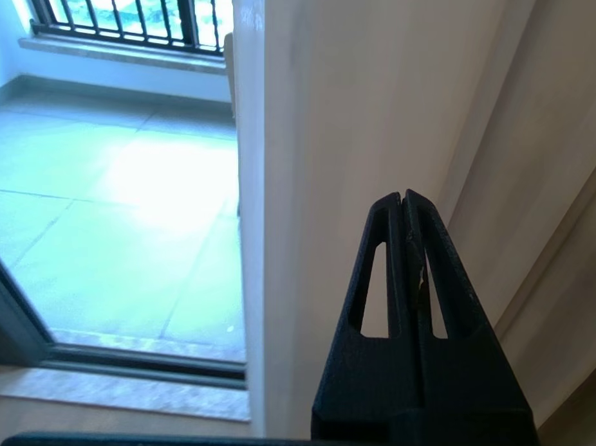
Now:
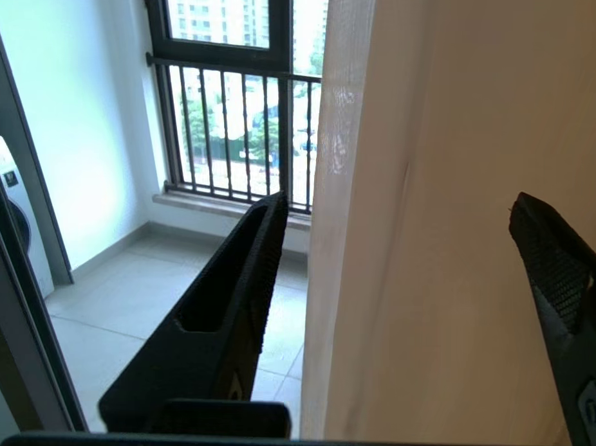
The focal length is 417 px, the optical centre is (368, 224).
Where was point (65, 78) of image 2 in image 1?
out of view
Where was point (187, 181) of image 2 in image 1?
[62, 21]
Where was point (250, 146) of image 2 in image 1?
out of view
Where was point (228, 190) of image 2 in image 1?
[118, 31]
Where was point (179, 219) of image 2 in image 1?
[62, 70]
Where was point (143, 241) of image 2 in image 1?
[19, 98]
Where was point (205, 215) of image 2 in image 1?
[94, 62]
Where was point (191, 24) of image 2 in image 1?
out of view
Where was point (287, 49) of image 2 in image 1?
out of view
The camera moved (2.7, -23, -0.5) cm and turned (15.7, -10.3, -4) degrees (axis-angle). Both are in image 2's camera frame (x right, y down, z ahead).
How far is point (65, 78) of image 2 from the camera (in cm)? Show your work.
In image 1: out of view, so can't triangulate
Depth ≈ 198.6 cm
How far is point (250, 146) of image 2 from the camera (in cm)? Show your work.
In image 1: out of view, so can't triangulate
Depth ≈ 240.3 cm
